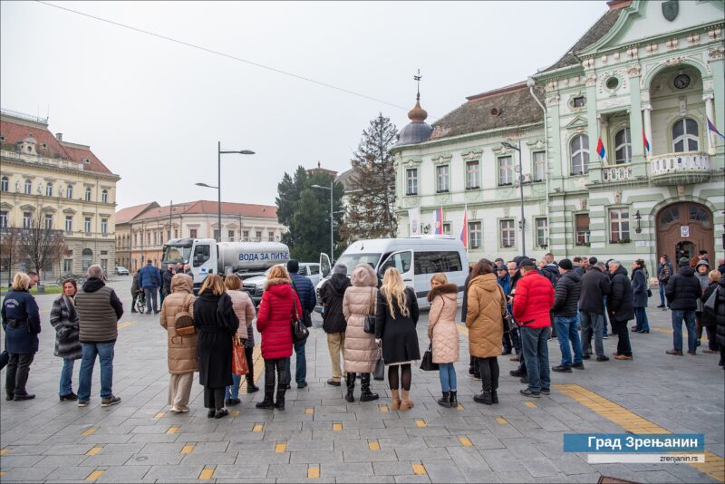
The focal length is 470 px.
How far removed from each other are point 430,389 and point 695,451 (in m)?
3.50

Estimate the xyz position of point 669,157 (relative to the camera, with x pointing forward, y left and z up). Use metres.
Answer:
(23.17, -15.11, 4.17)

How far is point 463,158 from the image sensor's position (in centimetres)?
3459

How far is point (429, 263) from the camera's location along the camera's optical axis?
55.7 feet

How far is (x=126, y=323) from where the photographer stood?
50.3 feet

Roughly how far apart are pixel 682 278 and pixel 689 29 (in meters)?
19.2

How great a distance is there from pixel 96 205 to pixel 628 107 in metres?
27.4

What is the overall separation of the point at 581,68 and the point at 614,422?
26898 millimetres

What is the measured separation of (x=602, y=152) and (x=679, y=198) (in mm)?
4298

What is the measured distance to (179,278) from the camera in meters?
6.33

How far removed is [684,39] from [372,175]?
26527 mm

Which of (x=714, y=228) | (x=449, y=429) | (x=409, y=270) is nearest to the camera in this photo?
(x=449, y=429)

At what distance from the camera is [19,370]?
671 cm

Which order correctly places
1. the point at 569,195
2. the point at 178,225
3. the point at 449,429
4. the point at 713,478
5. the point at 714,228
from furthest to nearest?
the point at 178,225
the point at 569,195
the point at 714,228
the point at 449,429
the point at 713,478

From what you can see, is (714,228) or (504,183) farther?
(504,183)

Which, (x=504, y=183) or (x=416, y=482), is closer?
(x=416, y=482)

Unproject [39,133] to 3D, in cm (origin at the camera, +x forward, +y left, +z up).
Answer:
(949, 652, 218)

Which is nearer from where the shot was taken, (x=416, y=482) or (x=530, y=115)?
(x=416, y=482)

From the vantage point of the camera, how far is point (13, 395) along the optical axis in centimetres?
659

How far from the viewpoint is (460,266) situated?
18.6 m

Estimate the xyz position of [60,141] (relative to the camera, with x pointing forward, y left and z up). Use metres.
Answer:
(16.59, 10.66, 3.53)

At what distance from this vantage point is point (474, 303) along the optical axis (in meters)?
6.50

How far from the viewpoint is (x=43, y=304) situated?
842 inches
